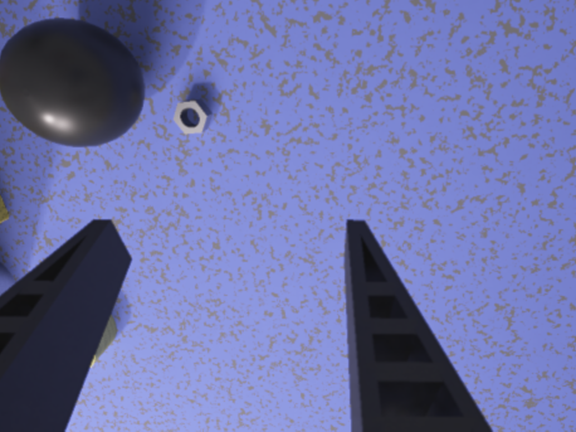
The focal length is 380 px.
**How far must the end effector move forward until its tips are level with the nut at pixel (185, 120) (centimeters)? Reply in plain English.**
The fingertips would draw level with the nut at pixel (185, 120) after a forward move of 10.4cm.

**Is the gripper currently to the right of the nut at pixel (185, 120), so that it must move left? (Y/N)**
Y.

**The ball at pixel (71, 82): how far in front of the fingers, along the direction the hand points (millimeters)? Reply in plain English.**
Only counting the approach direction, the ball at pixel (71, 82) is forward of the fingertip plane by 70mm.

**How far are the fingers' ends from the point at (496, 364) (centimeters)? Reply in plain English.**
Straight-line range from the fingertips to the point at (496, 364): 21.0cm.

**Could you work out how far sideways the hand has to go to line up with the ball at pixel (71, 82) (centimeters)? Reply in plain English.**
To be in line with the ball at pixel (71, 82), the fingertips should slide 7.5cm left.

